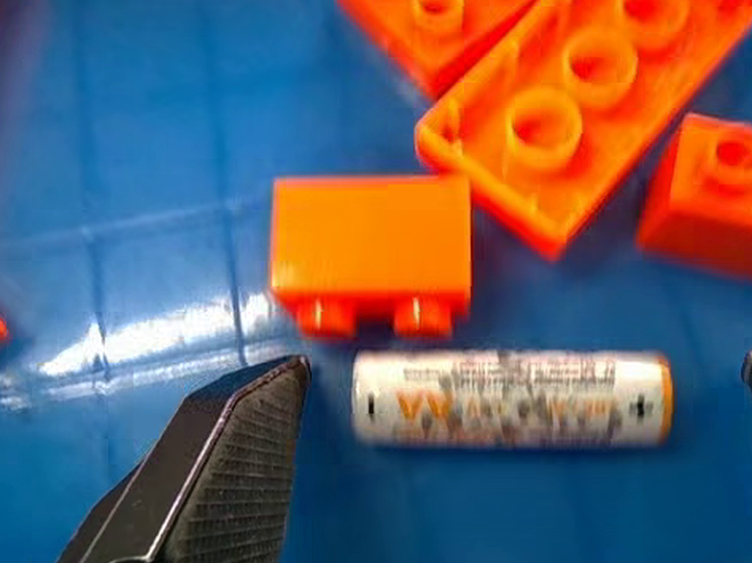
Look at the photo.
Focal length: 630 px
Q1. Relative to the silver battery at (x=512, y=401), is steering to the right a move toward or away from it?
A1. Toward.

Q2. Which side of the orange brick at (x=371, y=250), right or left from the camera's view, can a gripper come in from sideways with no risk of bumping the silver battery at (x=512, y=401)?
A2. Left.

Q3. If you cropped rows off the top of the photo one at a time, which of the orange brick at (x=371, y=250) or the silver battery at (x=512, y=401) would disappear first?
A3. The orange brick.

